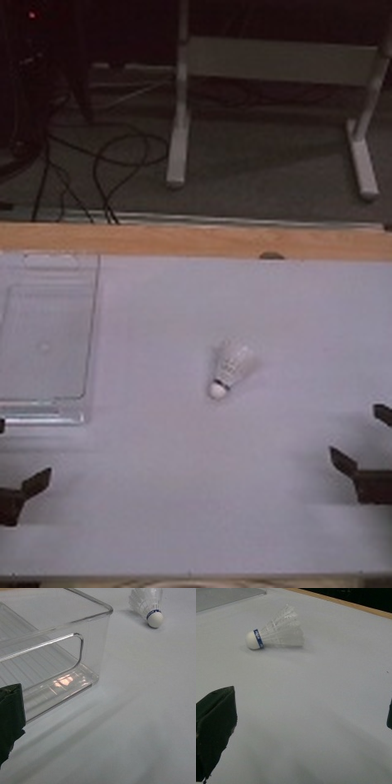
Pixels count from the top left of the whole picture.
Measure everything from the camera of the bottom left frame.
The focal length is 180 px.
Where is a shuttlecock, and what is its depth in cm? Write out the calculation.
Location: (147, 604)
Endpoints: (131, 607), (159, 607)
Span in pixels = 159 - 131 = 28 px
True span: about 5.1 cm
Depth = focal length * true span / span in pixels = 180 * 5.1 / 28 = 32.8 cm
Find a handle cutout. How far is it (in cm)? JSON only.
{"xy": [16, 662], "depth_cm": 19.6}
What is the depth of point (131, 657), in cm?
23.2
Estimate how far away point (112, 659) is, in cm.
22.3
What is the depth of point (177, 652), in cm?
25.5
